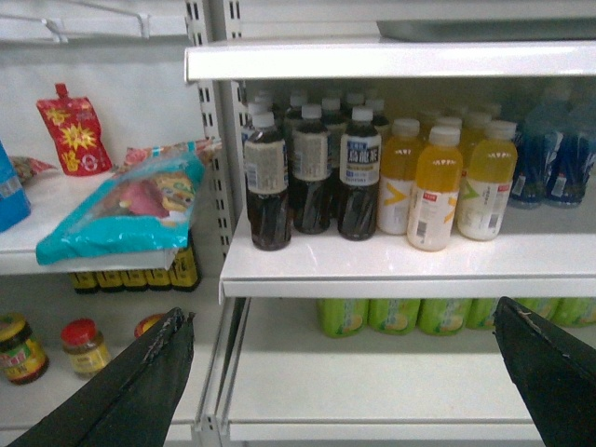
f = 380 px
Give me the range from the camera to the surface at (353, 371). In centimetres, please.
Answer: ~71.9 cm.
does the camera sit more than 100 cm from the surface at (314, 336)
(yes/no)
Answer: No.
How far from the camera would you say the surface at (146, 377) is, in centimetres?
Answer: ~7.7 cm.
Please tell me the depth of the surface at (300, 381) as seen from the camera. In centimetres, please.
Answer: ~70.4 cm.
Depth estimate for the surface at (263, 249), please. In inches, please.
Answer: ~24.0 in.
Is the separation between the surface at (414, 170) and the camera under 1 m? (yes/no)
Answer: Yes.
